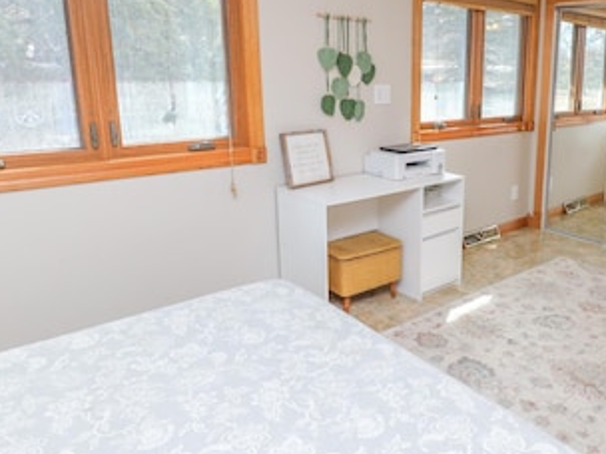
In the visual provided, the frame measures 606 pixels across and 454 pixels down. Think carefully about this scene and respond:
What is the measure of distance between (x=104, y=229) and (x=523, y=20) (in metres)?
3.41

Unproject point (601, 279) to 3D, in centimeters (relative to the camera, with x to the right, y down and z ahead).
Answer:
(202, 37, 312)

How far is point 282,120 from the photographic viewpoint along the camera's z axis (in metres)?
2.88

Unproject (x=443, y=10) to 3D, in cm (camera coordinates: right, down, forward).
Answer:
(102, -157, 341)

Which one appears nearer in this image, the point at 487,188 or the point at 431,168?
the point at 431,168

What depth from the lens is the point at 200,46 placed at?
2.68m

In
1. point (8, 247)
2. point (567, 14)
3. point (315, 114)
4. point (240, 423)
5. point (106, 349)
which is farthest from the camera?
point (567, 14)

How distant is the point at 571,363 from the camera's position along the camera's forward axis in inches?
90.4

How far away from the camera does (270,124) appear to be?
2.85 m

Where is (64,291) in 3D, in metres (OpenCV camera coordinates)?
(-0.98, 0.26, 2.56)

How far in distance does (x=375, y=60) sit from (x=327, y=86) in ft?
1.30

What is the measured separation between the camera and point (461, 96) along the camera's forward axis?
3.71 metres

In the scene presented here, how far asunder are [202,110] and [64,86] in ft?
1.95

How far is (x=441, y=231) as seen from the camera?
3.11m

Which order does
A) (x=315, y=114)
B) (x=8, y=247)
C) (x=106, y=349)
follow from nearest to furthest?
(x=106, y=349) → (x=8, y=247) → (x=315, y=114)

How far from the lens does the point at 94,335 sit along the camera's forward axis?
5.56ft

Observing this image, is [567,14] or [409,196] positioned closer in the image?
[409,196]

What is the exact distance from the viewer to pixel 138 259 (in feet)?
8.83

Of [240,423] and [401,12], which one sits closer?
[240,423]

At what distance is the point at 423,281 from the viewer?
3.11m

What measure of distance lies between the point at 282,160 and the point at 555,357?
1.78m

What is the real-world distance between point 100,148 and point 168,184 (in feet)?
1.07

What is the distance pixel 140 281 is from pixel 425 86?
2.20 meters
